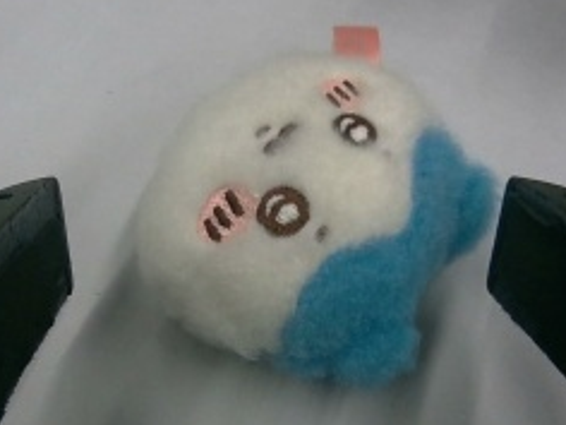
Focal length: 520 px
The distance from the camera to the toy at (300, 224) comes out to 8.1 centimetres.
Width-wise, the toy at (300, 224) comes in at 5.0 centimetres.
